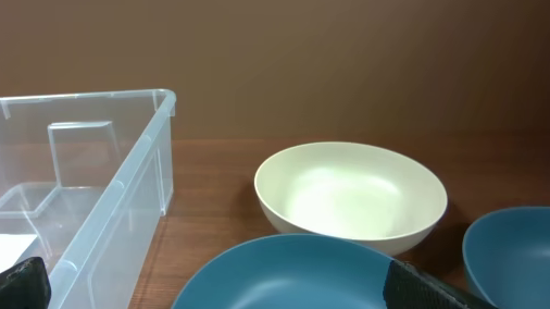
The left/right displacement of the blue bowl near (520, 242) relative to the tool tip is 0.273 m to the right.
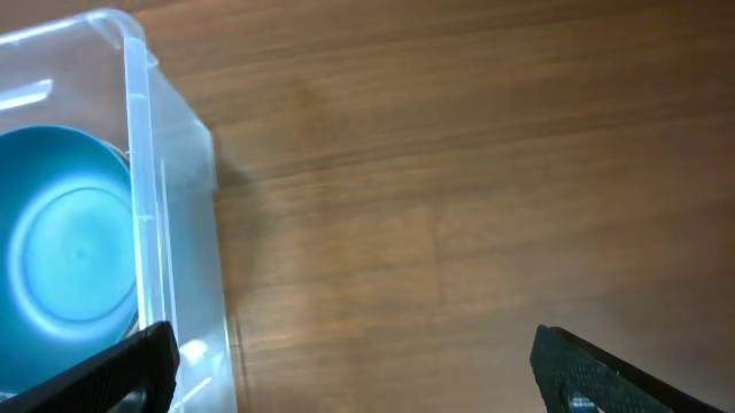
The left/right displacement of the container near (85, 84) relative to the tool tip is 0.220 m to the left.
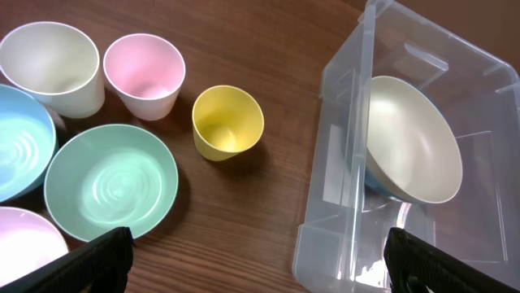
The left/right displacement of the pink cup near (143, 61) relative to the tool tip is 0.135 m to the left.
